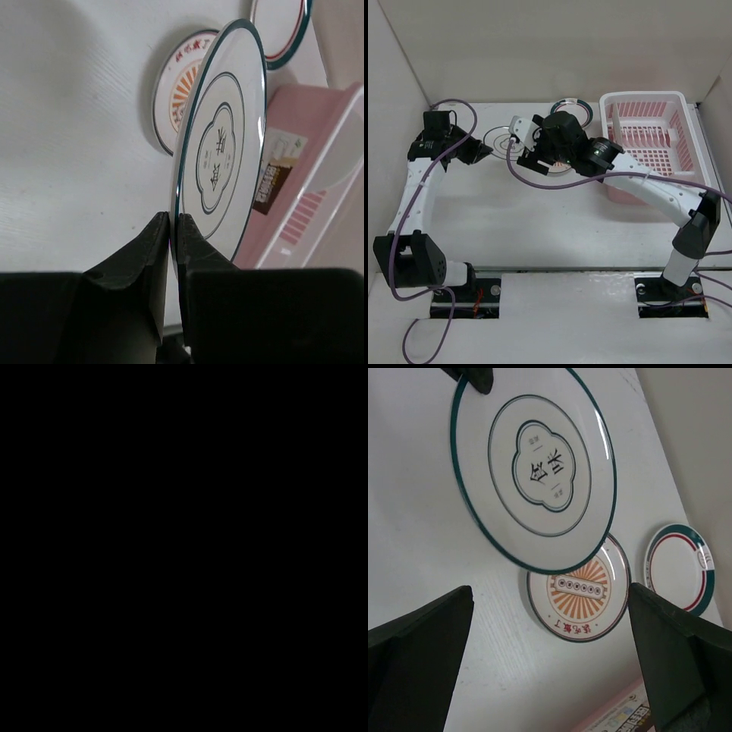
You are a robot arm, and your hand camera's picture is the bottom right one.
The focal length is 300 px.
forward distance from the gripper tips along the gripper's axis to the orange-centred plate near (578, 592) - 16.4 cm
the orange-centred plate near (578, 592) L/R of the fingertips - right
